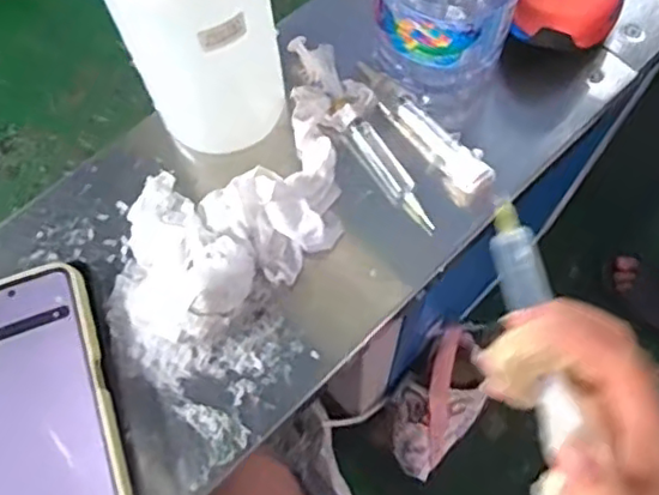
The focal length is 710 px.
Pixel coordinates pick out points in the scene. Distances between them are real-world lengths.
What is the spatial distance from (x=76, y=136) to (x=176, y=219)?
0.161 metres

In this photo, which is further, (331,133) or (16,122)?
(16,122)

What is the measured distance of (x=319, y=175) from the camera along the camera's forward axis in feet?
1.673

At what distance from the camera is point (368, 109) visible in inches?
21.29

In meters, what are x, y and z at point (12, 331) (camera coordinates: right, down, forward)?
(-0.195, 0.050, 0.463)

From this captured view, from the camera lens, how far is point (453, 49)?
0.472 meters

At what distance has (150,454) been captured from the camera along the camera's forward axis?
0.464 m

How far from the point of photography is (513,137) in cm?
53.3

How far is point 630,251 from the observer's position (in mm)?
1273

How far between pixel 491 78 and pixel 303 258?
21.5 cm

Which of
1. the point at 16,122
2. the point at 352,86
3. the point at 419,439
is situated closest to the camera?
the point at 352,86

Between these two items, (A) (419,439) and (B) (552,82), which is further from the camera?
(A) (419,439)

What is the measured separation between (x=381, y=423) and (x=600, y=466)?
0.934 m

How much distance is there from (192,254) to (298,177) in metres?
0.095

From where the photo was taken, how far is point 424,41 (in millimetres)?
470

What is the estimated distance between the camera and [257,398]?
0.471m

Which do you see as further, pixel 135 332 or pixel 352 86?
pixel 352 86

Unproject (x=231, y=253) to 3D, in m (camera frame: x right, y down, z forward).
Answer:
(-0.062, 0.002, 0.463)

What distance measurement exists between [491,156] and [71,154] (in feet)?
1.091

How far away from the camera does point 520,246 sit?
359mm

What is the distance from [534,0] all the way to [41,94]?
40.5cm

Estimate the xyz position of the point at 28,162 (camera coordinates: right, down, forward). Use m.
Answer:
(-0.235, -0.069, 0.572)

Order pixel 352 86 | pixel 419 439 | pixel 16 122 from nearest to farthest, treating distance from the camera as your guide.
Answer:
pixel 352 86 → pixel 16 122 → pixel 419 439
